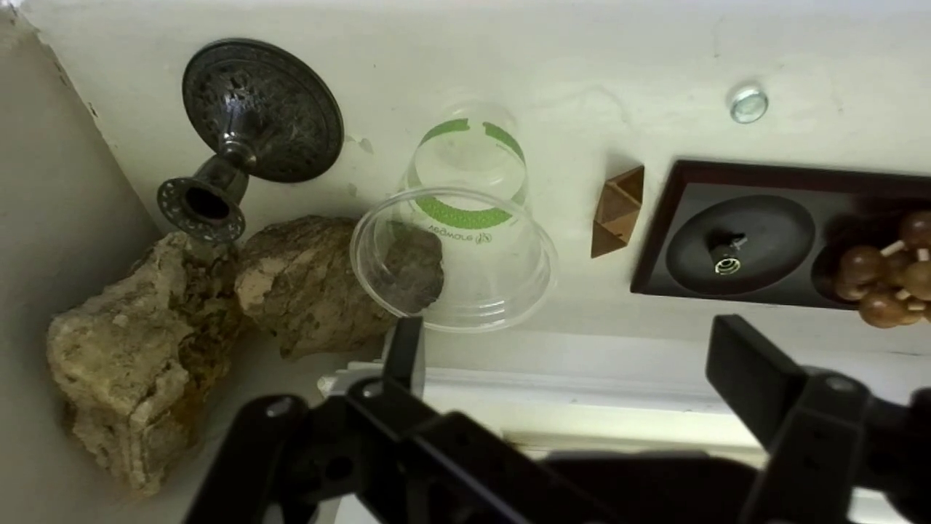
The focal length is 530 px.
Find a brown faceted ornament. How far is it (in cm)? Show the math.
Pixel: (618, 211)
Edges: (597, 205), (637, 217)
Apparent span = √((637 - 597)² + (217 - 205)²) = 42 px
True span ≈ 2.4 cm
Depth = focal length × true span / apparent span = 530 × 2.4 / 42 = 30.3 cm
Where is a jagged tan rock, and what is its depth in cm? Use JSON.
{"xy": [138, 356], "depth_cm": 31.1}
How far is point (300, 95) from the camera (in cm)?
29.7
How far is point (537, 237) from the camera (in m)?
0.242
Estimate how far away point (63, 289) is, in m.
0.318
